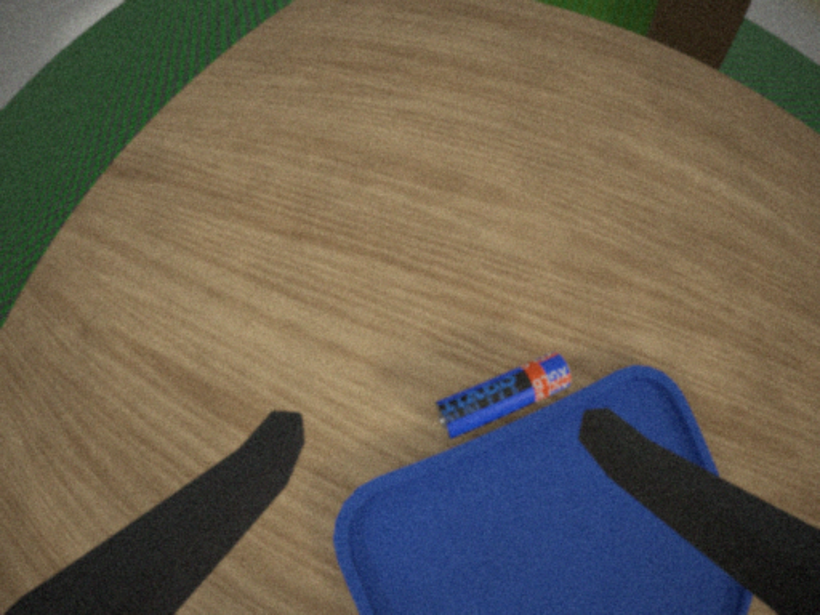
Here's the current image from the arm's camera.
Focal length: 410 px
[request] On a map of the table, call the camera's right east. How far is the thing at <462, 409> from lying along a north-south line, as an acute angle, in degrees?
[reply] 73
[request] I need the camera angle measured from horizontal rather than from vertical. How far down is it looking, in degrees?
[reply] 65
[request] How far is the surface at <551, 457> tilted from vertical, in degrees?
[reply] 90
